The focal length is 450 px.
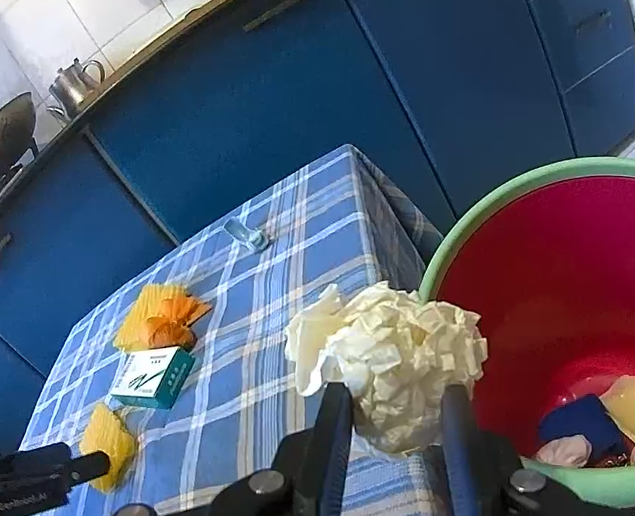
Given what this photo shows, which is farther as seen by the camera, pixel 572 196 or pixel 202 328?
pixel 202 328

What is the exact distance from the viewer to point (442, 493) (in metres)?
0.176

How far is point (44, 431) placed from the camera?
0.465 meters

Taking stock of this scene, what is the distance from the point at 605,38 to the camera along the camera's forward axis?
85.5cm

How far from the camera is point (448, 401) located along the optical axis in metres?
0.105

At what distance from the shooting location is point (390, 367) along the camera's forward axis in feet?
0.366

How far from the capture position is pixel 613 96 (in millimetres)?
934

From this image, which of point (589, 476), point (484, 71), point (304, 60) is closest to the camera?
point (589, 476)

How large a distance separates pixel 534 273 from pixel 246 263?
0.269 meters

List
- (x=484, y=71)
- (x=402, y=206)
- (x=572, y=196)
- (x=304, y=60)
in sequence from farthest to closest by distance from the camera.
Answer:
(x=484, y=71) > (x=304, y=60) > (x=402, y=206) > (x=572, y=196)

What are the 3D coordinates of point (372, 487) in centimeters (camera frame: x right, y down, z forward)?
(2.3, 10.7, 18.9)

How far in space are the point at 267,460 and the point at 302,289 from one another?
0.144 m

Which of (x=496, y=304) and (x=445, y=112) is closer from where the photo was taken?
(x=496, y=304)

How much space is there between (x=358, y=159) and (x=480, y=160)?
46.6 centimetres

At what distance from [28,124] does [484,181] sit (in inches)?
39.80

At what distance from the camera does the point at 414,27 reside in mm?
724

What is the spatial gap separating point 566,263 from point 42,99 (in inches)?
48.40

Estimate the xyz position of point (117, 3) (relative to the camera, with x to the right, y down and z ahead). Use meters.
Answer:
(-0.552, -0.659, 0.952)

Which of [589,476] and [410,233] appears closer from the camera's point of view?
[589,476]

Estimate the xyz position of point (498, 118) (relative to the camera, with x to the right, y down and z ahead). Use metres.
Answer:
(0.369, -0.299, 0.851)

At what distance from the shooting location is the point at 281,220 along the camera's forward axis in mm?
474

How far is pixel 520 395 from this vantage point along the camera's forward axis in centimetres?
38.4

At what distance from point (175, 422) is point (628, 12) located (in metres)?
1.319
